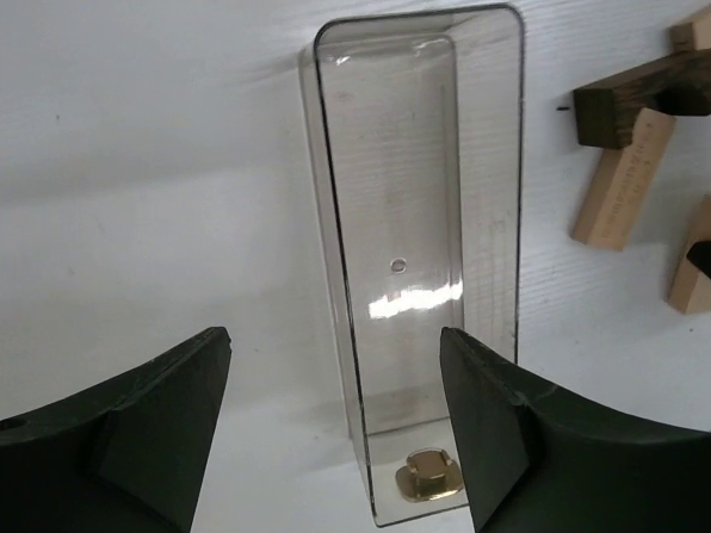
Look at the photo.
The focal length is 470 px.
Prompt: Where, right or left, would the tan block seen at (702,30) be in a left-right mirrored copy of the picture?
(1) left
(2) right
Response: 1

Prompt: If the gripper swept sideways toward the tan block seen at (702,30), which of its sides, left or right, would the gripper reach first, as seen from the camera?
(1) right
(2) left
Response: 2

